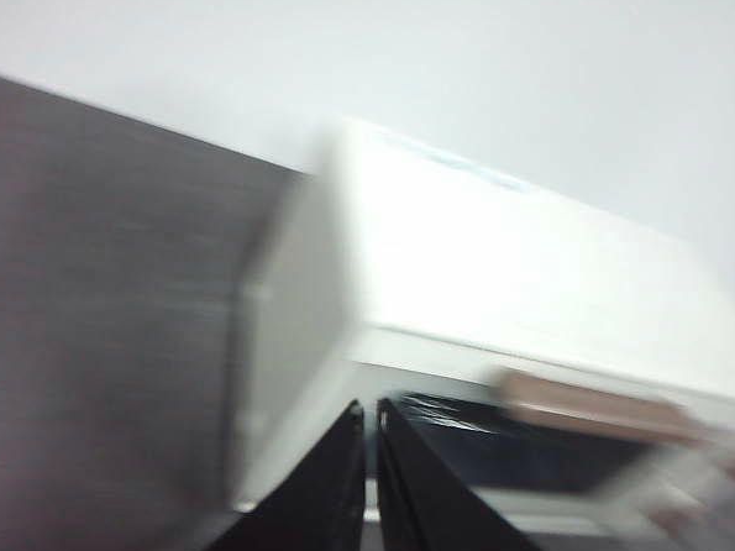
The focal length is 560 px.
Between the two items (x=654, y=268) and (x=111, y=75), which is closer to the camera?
(x=654, y=268)

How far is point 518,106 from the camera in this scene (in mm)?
725

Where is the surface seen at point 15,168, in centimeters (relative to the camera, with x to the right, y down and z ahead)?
(-32.4, -9.8, 52.3)

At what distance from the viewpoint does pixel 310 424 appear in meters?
0.314

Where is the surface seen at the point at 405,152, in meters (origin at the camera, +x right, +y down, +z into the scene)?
(0.027, -0.086, 0.393)

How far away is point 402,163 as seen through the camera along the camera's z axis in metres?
0.377

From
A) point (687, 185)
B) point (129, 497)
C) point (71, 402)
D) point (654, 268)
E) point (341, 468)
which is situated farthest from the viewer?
point (687, 185)

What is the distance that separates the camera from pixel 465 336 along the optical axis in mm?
268

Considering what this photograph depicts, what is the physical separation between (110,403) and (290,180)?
40.4 centimetres

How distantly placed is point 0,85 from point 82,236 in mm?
250

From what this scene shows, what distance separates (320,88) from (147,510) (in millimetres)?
501

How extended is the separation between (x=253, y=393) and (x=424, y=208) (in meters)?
0.201

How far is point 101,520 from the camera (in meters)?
0.329

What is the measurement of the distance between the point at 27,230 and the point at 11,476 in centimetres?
22.7

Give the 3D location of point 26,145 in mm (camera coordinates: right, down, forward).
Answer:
(-333, -128, 555)

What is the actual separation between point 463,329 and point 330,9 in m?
0.481

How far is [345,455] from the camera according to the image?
0.092 metres

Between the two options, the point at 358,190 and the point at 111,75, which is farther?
the point at 111,75

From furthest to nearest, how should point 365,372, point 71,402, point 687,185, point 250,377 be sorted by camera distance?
point 687,185, point 250,377, point 71,402, point 365,372

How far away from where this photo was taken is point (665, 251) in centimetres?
46.3

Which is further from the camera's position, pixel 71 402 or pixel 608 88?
pixel 608 88

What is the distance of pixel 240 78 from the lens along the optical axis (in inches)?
25.77

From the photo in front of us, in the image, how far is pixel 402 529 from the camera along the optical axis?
0.078m
